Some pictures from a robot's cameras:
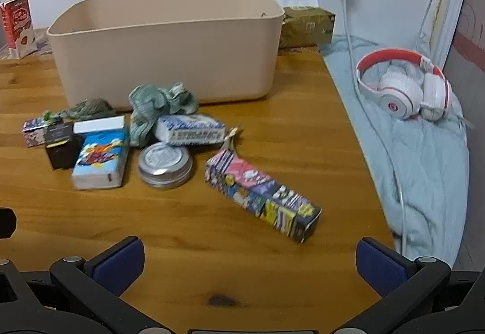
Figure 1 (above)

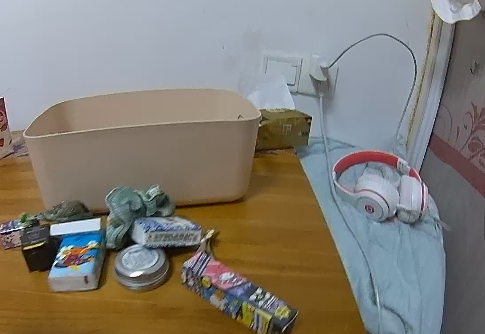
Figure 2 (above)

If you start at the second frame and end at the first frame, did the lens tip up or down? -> down
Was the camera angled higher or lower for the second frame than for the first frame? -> higher
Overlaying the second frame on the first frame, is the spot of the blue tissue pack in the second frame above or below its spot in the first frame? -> below
